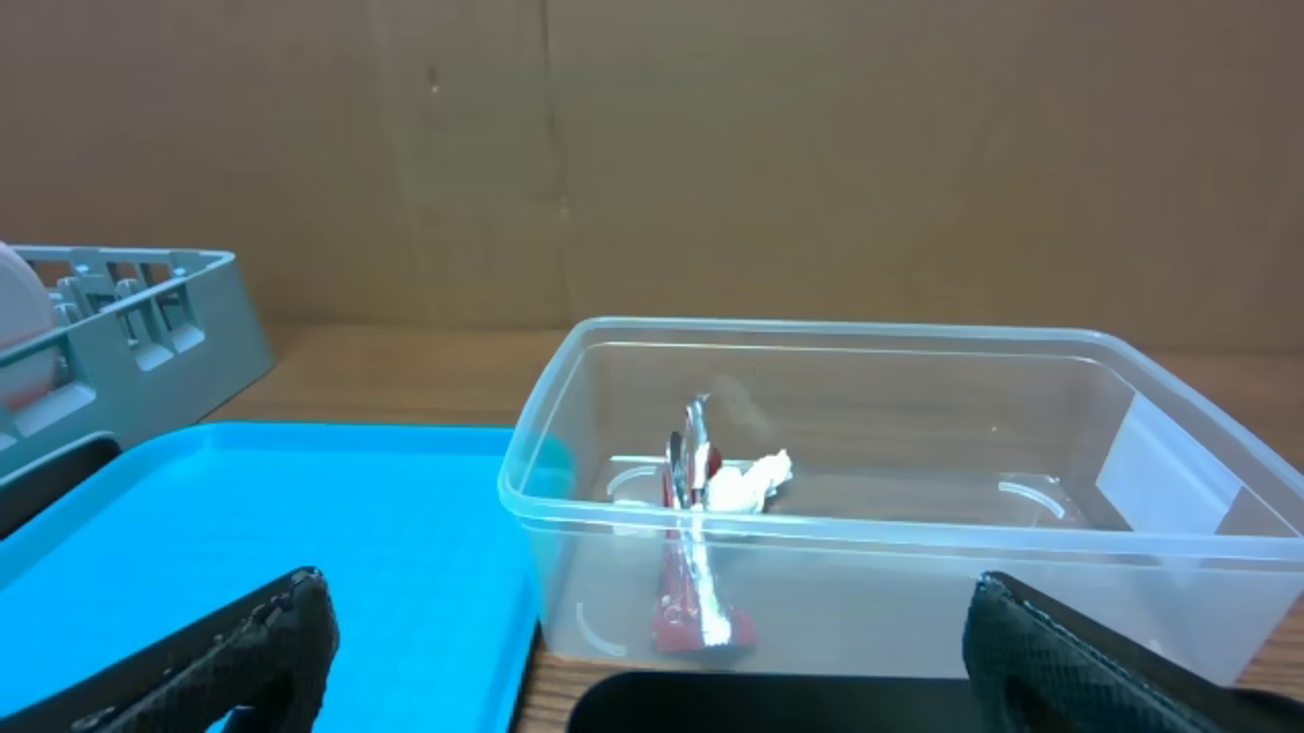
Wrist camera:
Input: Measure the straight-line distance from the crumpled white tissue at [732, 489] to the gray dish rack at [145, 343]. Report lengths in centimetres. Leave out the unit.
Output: 42.7
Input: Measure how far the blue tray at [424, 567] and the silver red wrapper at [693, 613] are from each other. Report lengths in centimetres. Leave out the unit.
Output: 15.9
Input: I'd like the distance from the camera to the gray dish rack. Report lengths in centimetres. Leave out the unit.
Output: 46.9
